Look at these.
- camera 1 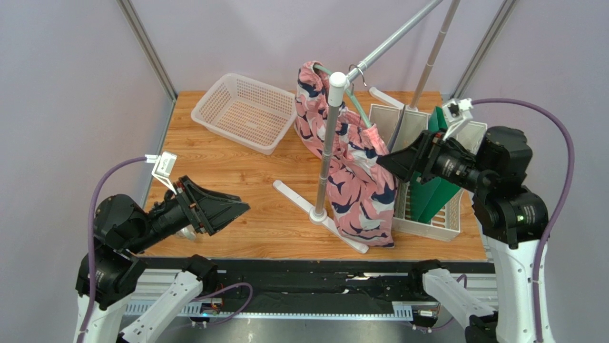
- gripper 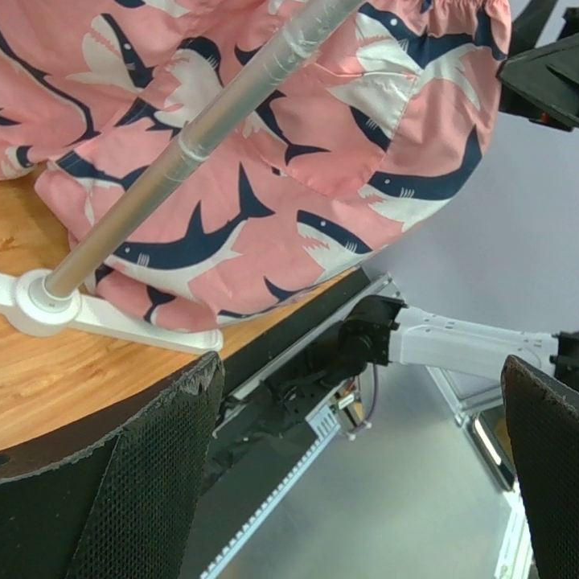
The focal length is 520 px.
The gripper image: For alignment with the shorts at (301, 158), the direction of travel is left.
